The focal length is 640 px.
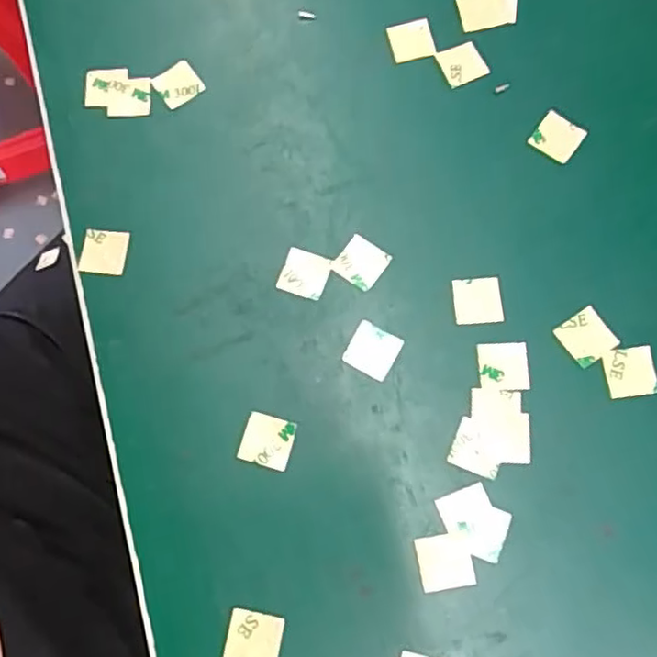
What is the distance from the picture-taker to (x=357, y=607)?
0.615 feet

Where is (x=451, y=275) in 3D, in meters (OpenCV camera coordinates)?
(0.041, -0.018, 0.213)

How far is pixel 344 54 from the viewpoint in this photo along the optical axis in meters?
0.236

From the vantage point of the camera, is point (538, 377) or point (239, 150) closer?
point (538, 377)

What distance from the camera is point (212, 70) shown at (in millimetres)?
237

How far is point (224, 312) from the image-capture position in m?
0.213

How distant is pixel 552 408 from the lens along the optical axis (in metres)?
0.200

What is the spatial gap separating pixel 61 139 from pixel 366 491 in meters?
0.165

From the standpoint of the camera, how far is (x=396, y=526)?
0.194 m

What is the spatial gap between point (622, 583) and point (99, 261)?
0.637 ft

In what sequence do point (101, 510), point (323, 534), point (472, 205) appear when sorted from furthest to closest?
point (101, 510) > point (472, 205) > point (323, 534)

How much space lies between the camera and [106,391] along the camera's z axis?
208 mm

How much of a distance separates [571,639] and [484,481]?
5.0 centimetres

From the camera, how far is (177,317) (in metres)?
0.212

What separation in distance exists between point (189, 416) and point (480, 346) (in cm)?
9.6

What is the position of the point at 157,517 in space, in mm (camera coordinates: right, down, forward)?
(-52, 58, 195)

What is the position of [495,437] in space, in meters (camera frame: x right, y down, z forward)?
(0.052, 0.034, 0.199)

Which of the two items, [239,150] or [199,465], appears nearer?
[199,465]

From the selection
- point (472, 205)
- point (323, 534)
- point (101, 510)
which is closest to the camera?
point (323, 534)

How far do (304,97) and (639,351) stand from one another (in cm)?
14.4

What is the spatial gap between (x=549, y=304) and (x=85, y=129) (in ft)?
0.576

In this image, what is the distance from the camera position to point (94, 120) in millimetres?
234

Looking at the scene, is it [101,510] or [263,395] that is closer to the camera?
[263,395]
